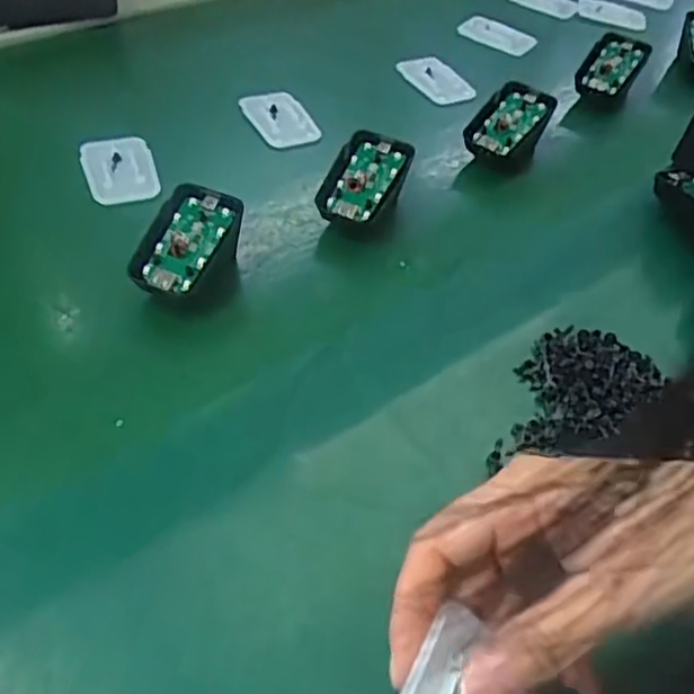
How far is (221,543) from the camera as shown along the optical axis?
1.048 feet

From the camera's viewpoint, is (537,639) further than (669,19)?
No

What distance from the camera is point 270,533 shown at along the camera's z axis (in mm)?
328

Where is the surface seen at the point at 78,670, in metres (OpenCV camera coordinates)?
(-0.101, 0.122, 0.273)

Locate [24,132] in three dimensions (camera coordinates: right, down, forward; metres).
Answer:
(-0.289, -0.192, 0.649)

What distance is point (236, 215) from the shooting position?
0.412m

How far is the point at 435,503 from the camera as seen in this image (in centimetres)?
33.7

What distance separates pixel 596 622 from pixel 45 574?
0.714 ft

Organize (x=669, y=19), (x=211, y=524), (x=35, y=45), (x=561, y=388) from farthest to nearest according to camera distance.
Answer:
(x=669, y=19), (x=35, y=45), (x=561, y=388), (x=211, y=524)

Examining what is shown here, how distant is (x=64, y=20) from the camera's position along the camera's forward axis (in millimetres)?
583

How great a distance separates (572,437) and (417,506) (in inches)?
3.57

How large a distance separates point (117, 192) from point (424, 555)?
0.330 m

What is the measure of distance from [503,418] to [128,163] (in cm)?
29.6

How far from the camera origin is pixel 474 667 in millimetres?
220

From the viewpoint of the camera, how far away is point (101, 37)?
0.604 meters

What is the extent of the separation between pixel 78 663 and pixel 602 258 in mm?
412

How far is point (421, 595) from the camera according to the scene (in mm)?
231

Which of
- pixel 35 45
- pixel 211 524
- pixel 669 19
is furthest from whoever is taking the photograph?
pixel 669 19

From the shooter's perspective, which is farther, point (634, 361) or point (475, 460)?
point (634, 361)

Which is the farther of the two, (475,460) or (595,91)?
(595,91)

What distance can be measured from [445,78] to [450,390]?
0.342m

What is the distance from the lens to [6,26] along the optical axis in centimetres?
57.1

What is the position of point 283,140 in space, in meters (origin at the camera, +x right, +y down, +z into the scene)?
(-0.046, -0.150, 0.526)
